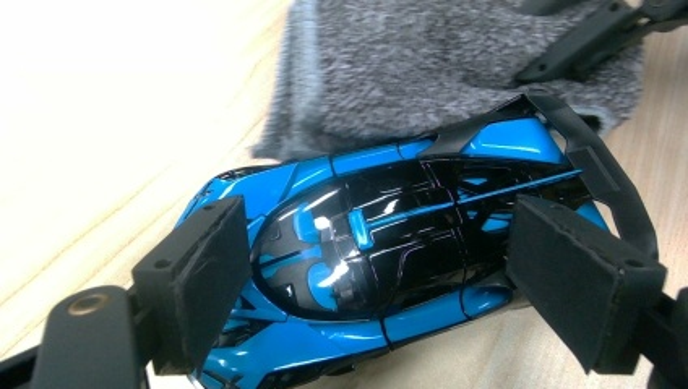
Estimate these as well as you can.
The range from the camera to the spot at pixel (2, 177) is 133 mm.
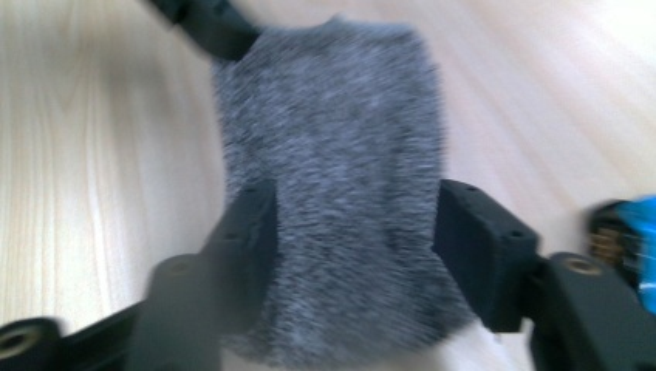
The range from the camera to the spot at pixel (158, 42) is 219 mm.
